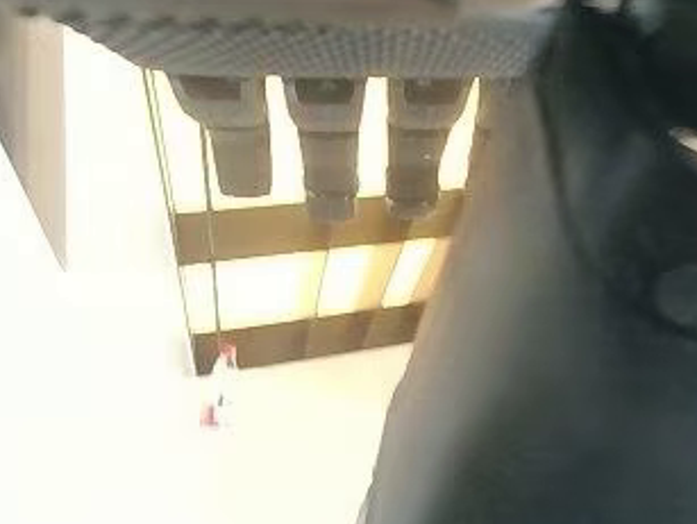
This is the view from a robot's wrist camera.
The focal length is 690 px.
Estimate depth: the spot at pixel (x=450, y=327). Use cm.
Roughly 7.2 cm from the viewpoint.
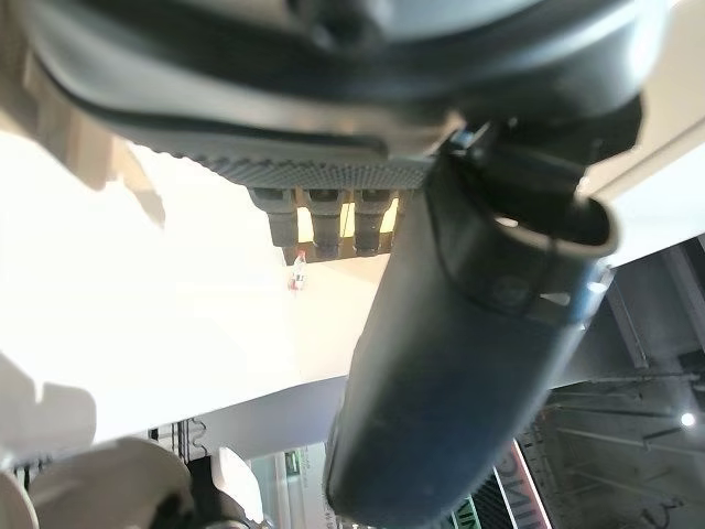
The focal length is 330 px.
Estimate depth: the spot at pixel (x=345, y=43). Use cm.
Roughly 4.2 cm from the viewpoint.
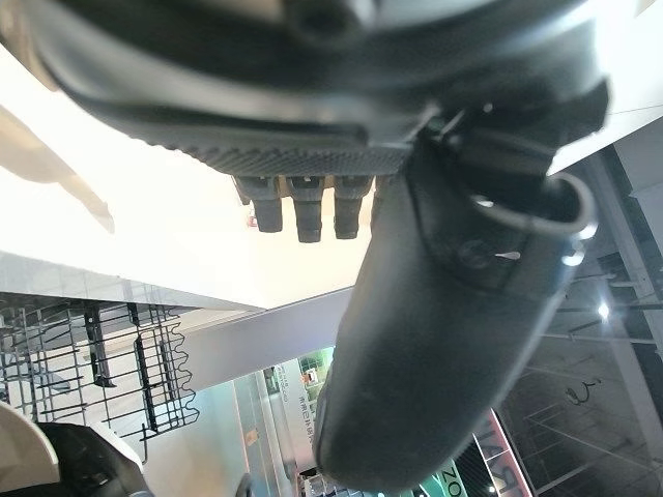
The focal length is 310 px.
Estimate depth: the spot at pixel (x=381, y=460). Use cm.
Roughly 9.3 cm from the viewpoint.
